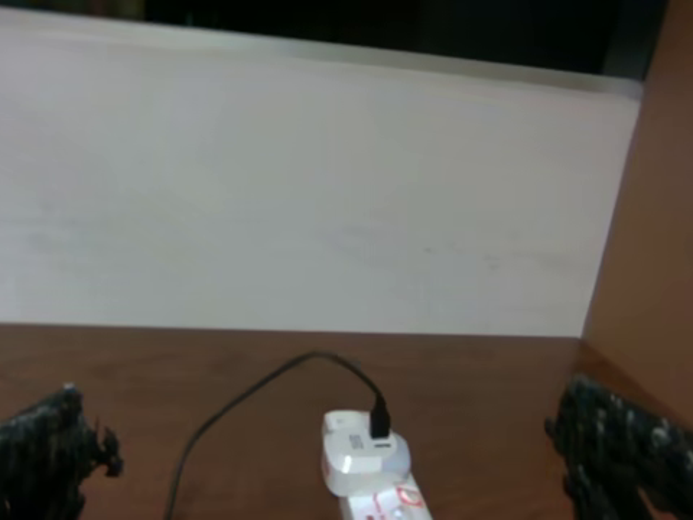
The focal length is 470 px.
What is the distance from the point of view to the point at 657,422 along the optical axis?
0.07 meters

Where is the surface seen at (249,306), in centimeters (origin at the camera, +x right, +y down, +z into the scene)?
(-13.6, 6.5, 64.1)

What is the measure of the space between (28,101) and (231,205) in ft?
0.84

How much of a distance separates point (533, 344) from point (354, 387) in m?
0.32

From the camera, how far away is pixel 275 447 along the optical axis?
44.6 cm

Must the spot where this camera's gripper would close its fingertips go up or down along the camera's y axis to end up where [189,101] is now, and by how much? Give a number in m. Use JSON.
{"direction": "up", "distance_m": 0.221}

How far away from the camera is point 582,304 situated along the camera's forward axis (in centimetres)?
76.0

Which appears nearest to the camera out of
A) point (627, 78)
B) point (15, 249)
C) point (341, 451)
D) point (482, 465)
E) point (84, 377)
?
point (341, 451)

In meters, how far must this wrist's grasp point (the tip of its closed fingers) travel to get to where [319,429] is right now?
0.41

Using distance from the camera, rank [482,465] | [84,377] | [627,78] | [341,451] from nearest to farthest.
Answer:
[341,451]
[482,465]
[84,377]
[627,78]

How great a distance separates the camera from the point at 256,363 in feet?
1.90

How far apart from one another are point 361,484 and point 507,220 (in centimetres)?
44.9

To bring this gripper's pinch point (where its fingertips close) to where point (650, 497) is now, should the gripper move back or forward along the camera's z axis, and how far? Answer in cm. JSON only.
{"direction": "back", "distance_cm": 2.3}

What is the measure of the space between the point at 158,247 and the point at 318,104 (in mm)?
272

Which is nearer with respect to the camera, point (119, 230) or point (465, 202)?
point (119, 230)

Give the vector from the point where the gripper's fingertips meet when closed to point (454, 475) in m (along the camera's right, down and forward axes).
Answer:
(0.106, 0.165, 0.346)

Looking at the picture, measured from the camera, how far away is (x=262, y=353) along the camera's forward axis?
604 millimetres

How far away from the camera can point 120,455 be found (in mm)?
408

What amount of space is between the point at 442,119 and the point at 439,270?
21.0cm

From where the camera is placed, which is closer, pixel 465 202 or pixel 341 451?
pixel 341 451

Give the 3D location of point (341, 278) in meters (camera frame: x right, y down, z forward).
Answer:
(-0.008, 0.025, 0.656)

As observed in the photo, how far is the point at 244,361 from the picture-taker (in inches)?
22.82

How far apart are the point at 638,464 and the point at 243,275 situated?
1.912ft

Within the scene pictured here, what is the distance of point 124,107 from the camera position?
0.52 meters

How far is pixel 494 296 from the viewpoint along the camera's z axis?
72.2cm

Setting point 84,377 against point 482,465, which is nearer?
point 482,465

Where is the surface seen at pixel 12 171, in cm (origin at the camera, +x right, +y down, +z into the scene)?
(-39.3, -10.5, 51.8)
